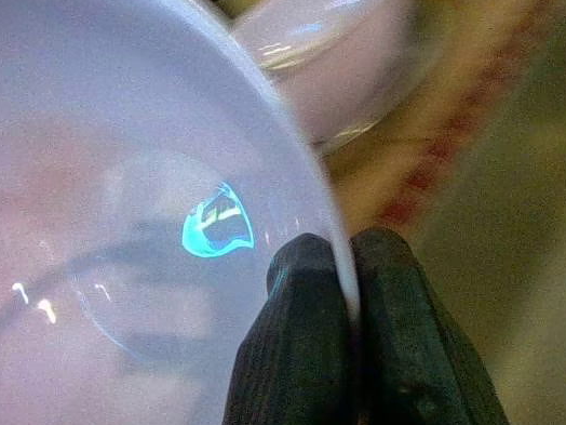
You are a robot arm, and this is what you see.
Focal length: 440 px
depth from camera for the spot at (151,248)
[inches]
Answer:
approximately 4.9 in
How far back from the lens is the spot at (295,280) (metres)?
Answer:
approximately 0.071 m
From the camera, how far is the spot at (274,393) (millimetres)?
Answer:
approximately 57 mm
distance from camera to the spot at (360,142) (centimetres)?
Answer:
approximately 23.4 cm
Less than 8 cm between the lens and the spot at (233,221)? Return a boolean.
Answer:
false
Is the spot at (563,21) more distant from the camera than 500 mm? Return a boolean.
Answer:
false
